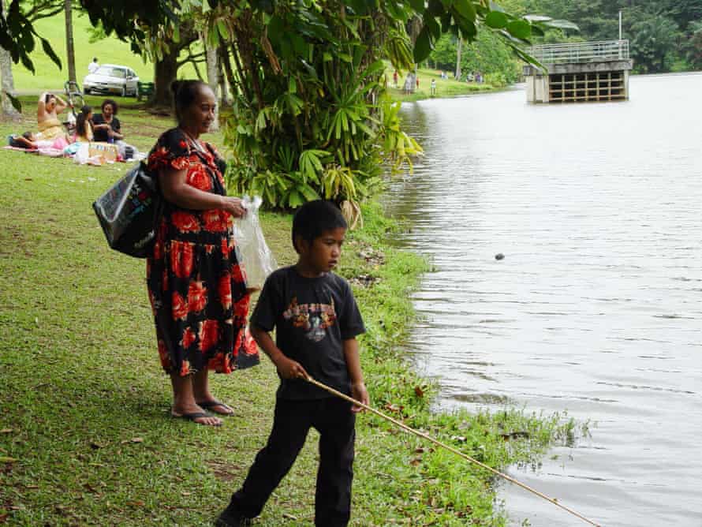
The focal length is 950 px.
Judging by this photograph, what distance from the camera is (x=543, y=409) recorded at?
6660 millimetres

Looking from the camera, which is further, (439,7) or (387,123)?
(387,123)

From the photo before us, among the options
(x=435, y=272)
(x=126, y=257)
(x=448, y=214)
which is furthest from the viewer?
(x=448, y=214)

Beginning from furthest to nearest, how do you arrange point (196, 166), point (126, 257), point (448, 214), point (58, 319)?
1. point (448, 214)
2. point (126, 257)
3. point (58, 319)
4. point (196, 166)

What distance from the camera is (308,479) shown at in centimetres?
468

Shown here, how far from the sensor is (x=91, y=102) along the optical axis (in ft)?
108

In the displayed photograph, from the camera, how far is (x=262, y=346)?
367 centimetres

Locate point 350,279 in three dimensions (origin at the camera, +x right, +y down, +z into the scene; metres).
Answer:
(0.00, 0.17, 9.78)

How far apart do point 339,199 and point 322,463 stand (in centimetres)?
882

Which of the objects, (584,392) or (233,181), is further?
(233,181)

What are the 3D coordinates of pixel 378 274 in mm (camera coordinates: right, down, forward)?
(295, 124, 10266)

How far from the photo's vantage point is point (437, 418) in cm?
612

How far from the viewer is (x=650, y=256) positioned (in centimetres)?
1194

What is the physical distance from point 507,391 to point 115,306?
3102 millimetres

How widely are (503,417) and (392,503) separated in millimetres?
1930

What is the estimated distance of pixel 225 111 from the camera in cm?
1301

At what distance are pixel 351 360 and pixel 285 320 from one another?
31 centimetres

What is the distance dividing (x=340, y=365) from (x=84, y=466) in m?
1.51

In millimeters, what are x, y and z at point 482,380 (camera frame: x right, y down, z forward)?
(1008, 899, 7270)

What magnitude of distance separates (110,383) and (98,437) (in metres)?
0.86

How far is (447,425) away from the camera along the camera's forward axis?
6.03 metres

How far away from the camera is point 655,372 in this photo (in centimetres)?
756

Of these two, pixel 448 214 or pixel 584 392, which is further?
pixel 448 214
